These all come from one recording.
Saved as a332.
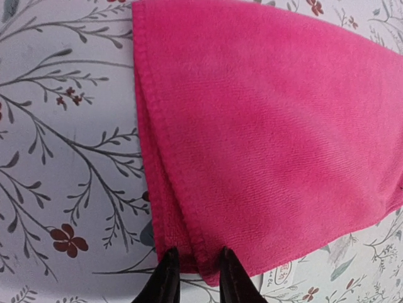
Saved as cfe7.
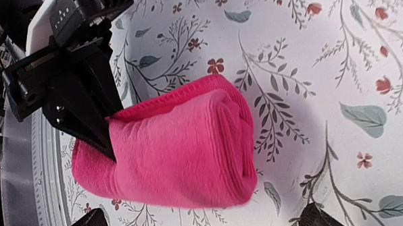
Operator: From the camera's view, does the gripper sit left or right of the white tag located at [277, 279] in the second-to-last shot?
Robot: left
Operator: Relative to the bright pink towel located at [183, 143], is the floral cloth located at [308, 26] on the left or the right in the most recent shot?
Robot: right
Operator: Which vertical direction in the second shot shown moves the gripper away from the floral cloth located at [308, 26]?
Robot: down
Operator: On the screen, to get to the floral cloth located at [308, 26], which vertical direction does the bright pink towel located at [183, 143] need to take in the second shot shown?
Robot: up
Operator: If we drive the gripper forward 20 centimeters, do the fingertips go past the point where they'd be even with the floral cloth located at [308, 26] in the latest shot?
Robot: yes
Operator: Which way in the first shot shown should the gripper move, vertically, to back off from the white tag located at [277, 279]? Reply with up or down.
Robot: up
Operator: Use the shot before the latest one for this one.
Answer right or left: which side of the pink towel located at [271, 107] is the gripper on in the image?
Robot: left
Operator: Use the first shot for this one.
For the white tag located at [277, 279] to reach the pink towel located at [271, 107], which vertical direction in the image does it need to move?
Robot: up
